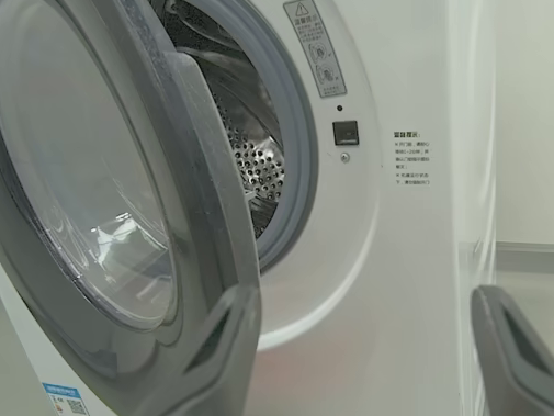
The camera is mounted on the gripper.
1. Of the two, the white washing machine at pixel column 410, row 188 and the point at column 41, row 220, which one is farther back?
The farther one is the point at column 41, row 220.
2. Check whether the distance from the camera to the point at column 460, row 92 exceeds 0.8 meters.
No
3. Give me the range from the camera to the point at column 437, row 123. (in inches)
The camera is 16.6 inches from the point at column 437, row 123.
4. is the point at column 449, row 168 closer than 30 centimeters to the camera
No
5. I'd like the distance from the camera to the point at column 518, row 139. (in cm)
99.2 centimeters.
